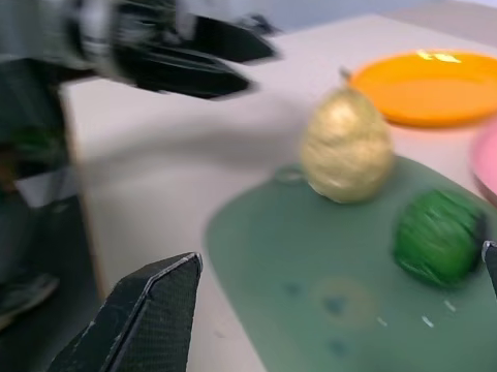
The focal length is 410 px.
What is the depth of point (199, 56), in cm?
27.6
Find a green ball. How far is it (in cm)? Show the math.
Location: (442, 227)
Edge pixels: (428, 282), (451, 192)
Size in the image = sqrt((451 - 428)^2 + (282 - 192)^2) = 93 px
Actual size: about 5.5 cm
Distance = focal length * actual size / size in the image = 410 * 5.5 / 93 = 24.2 cm
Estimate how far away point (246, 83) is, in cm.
28.2
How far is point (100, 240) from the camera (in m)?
0.339
